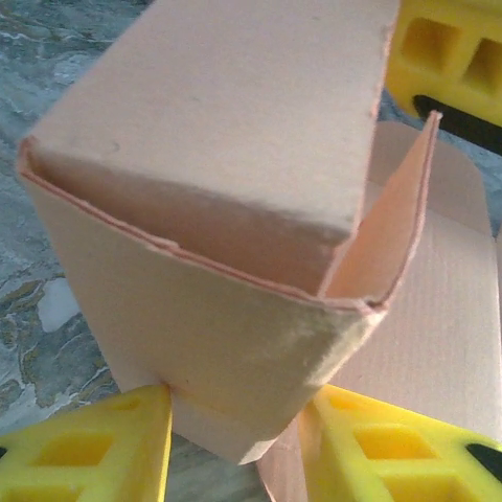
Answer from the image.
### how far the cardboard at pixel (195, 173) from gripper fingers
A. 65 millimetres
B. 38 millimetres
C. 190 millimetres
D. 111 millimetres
A.

